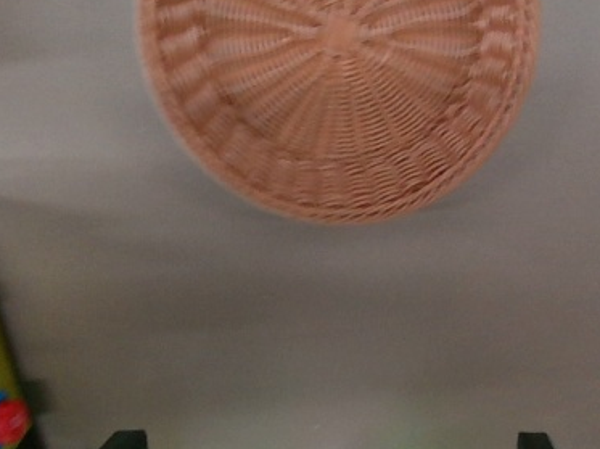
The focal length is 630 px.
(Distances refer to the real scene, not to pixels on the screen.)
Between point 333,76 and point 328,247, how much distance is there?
0.161 metres

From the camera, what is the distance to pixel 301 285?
609mm

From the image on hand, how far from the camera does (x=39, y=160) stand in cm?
58.1

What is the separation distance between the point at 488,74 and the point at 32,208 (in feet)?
1.373

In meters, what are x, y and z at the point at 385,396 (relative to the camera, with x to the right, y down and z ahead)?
(0.091, 0.184, 0.655)

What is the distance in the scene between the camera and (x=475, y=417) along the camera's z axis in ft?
2.154

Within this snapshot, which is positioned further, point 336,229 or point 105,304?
point 105,304

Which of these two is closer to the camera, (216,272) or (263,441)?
(216,272)

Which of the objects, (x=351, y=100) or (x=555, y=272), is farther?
(x=555, y=272)

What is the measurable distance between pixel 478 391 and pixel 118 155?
16.80 inches

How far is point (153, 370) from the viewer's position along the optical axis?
66.3 cm

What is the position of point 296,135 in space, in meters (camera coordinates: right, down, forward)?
(-0.001, -0.075, 0.536)

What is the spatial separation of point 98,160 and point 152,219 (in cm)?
6.9

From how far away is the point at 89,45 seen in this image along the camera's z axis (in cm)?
53.7

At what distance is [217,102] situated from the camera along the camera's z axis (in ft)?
1.719

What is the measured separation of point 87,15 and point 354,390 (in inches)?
16.87

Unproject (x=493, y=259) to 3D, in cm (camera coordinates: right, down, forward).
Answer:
(18.5, 3.4, 58.0)

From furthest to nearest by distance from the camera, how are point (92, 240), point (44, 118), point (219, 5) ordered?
point (92, 240) > point (44, 118) > point (219, 5)

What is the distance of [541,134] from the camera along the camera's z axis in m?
0.529

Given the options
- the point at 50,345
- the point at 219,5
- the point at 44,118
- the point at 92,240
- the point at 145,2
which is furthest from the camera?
the point at 50,345

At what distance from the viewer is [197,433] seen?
693 millimetres

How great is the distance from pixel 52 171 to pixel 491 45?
39.2cm

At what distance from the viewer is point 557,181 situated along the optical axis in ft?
1.785
